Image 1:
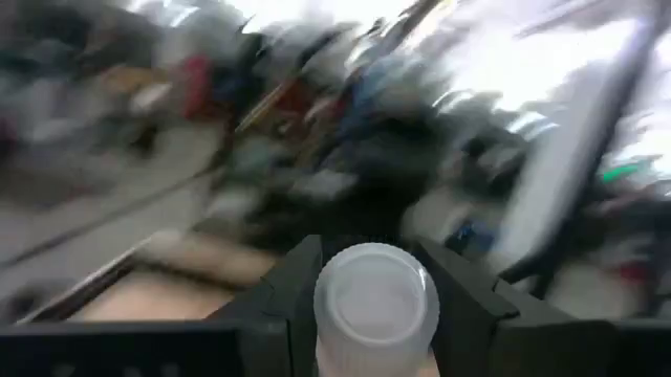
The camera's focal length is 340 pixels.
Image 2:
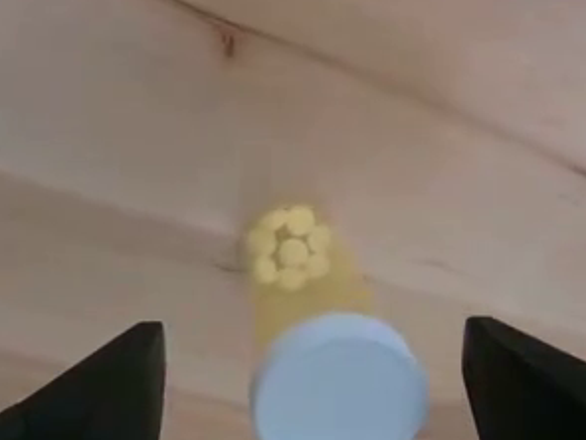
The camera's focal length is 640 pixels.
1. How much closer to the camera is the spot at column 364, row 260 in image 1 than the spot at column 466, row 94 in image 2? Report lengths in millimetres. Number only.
62
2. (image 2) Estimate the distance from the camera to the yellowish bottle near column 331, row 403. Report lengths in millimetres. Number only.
92
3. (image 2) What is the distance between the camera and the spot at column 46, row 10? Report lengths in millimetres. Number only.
132
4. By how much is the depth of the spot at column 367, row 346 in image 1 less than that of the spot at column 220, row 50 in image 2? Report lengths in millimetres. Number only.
62
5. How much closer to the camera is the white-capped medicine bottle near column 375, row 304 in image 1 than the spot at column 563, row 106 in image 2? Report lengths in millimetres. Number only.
71
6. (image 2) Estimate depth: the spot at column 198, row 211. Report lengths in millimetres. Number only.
152
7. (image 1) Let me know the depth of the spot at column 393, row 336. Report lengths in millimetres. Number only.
77
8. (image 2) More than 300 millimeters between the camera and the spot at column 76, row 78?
No.
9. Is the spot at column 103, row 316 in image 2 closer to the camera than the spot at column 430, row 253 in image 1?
No.
